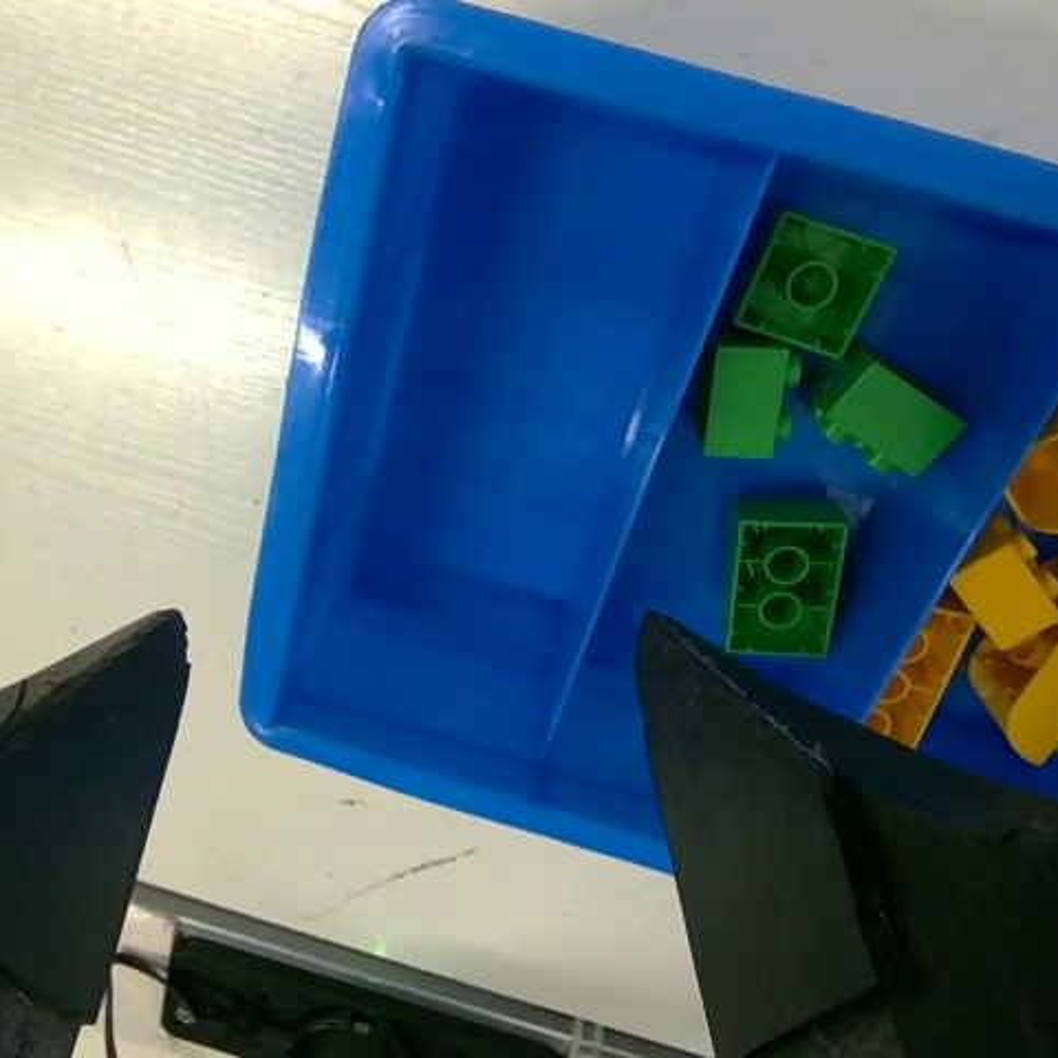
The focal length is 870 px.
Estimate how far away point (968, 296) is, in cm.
24.6
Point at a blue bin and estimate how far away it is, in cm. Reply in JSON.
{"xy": [556, 203], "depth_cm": 25.6}
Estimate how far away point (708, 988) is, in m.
0.109
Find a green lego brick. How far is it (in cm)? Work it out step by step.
Position in the image: (821, 274)
Edge pixels: (790, 342), (840, 230)
Size in the image = √((840 − 790)² + (342 − 230)²) = 123 px
Physical size ≈ 3.1 cm
Depth = focal length × physical size ÷ size in the image = 870 × 3.1 ÷ 123 = 21.9 cm
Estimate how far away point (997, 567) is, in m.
0.247
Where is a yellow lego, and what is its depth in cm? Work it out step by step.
Position in the image: (1001, 585)
Edge pixels: (971, 611), (1037, 563)
Size in the image = √((1037 − 971)² + (611 − 563)²) = 82 px
Physical size ≈ 2.5 cm
Depth = focal length × physical size ÷ size in the image = 870 × 2.5 ÷ 82 = 26.5 cm
